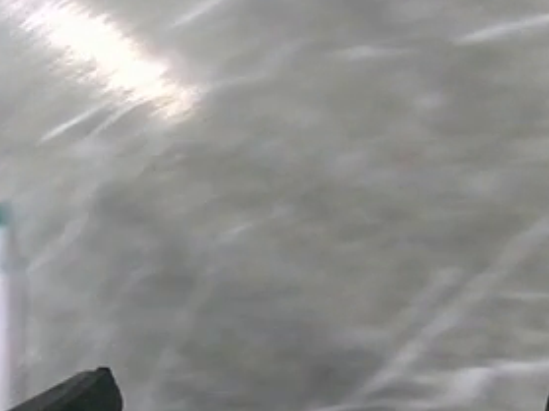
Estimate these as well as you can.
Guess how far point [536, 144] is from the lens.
29.7 cm
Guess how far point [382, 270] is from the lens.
28.7 cm
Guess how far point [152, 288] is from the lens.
27.0 cm
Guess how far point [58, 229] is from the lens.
26.4 cm
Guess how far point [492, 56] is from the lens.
29.1 cm
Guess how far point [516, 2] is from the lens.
29.3 cm
